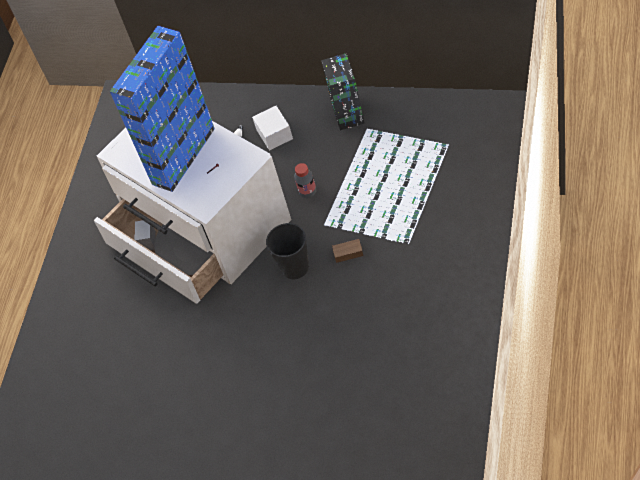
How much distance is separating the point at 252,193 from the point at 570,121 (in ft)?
4.85

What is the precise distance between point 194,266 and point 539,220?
0.80 meters

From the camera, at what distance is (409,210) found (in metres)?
2.98

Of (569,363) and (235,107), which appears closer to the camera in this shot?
(235,107)

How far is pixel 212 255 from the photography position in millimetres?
2883

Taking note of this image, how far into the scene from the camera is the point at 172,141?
2.75 meters

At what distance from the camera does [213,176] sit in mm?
2819

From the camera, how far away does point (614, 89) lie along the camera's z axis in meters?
4.00

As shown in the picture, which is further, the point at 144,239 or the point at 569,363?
the point at 569,363

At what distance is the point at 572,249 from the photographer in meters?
3.70

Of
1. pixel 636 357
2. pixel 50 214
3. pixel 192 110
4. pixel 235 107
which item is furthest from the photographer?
pixel 50 214

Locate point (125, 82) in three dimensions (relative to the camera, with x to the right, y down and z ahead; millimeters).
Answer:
(-392, -317, 2582)

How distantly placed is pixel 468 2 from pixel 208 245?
3.097 feet

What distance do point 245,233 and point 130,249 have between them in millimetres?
276

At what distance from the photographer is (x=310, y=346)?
9.244ft

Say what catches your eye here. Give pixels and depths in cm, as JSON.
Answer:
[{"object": "cup", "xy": [289, 249], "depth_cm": 293.6}]

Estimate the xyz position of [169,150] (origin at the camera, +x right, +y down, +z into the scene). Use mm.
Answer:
(-322, -192, 2746)

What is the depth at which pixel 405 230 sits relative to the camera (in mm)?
2950
